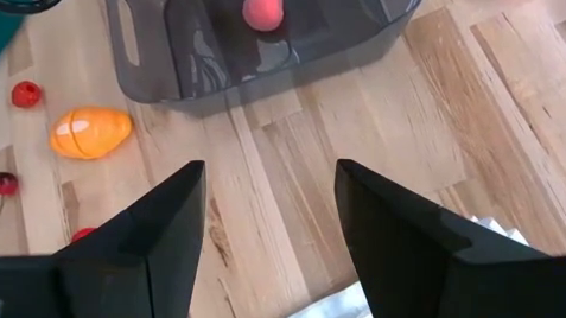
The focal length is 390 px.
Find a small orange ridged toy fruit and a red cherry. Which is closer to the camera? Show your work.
Small orange ridged toy fruit: pixel (93, 128), depth ≈ 30.8 cm
Red cherry: pixel (26, 91), depth ≈ 35.1 cm
Depths: 30.8 < 35.1
Closer: small orange ridged toy fruit
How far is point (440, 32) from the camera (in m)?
0.281
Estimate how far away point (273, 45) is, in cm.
31.4
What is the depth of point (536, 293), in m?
0.043
